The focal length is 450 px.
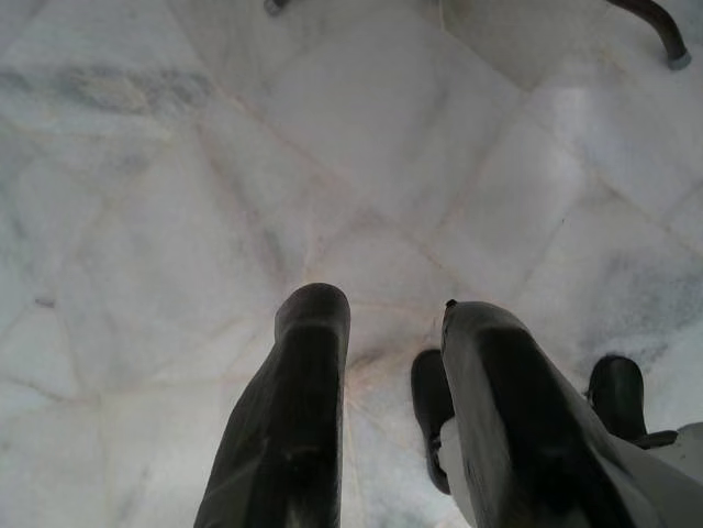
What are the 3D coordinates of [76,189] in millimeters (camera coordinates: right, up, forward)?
(-428, 114, 675)

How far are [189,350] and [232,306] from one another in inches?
3.51

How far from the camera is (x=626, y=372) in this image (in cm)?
59.7

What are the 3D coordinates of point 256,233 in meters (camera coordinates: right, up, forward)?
(-0.147, 0.045, 0.659)

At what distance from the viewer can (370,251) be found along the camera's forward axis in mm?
649

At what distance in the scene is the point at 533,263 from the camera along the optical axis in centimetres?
63.7

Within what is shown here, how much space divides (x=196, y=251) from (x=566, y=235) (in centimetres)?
54.2

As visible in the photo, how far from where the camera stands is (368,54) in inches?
26.50

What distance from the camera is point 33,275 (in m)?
0.667

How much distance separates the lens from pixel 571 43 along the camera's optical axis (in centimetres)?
66.4

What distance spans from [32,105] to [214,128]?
0.296 metres

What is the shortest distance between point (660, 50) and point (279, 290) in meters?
0.669

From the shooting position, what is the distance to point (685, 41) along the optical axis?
2.146 feet

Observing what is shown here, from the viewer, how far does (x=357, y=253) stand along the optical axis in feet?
2.131

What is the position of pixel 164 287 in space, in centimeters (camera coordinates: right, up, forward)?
(-28.4, -3.5, 65.8)

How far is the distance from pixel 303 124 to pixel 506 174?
0.311m

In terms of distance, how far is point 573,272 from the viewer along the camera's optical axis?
0.633 m

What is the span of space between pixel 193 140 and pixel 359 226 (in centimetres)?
28.6
